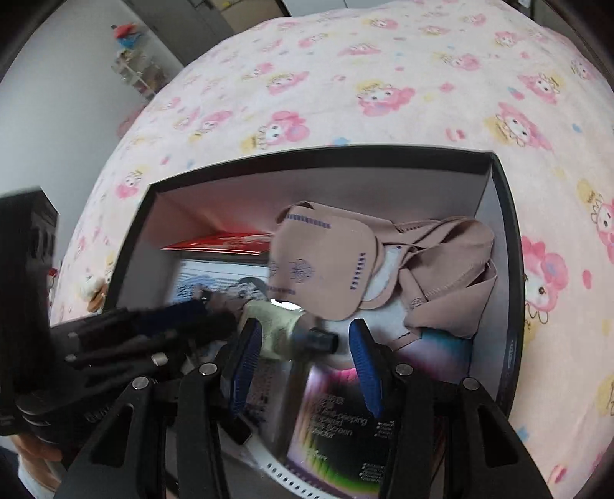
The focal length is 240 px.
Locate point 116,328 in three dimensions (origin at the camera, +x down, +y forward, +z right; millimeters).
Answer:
(45, 120, -128)

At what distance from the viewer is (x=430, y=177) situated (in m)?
0.12

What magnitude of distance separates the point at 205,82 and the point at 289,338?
786 millimetres

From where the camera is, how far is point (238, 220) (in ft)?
0.74

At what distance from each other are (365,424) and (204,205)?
0.756 ft

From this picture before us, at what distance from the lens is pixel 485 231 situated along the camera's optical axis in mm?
98

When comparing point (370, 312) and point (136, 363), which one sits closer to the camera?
point (136, 363)

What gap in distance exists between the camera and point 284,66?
1.254 ft

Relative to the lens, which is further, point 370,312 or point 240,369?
point 370,312

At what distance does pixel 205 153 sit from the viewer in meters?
0.35

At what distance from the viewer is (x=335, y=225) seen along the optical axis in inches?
6.35

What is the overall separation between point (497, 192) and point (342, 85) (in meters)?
0.31

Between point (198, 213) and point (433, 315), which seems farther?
point (198, 213)

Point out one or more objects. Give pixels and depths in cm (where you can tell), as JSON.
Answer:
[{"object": "box", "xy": [510, 306]}, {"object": "printed cloth", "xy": [383, 57]}, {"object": "small bottle", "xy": [279, 327], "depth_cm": 14.2}]

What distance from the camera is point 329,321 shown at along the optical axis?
15.2cm

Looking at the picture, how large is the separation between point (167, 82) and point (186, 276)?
251.3 centimetres

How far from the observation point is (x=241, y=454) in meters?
0.13

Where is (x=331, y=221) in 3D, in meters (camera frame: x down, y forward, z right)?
(-0.029, 0.164, 0.020)
